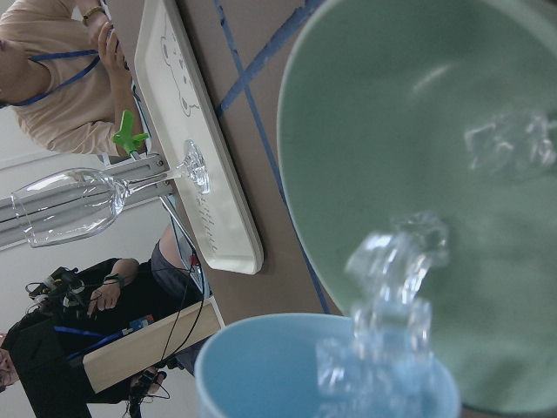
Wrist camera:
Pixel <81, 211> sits 16.8 inches from the camera.
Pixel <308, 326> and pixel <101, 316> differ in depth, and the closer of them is pixel <308, 326>.
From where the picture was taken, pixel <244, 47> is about 11.6 inches away.
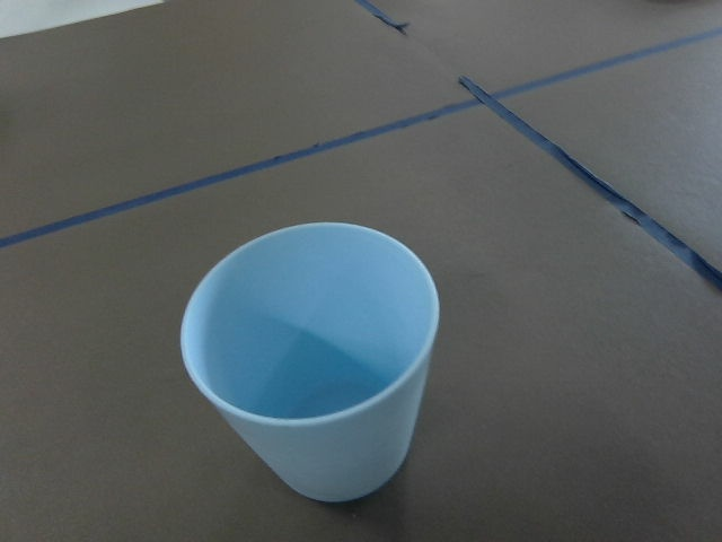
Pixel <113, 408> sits 9.3 inches from the camera.
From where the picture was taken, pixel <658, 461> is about 7.7 inches away.
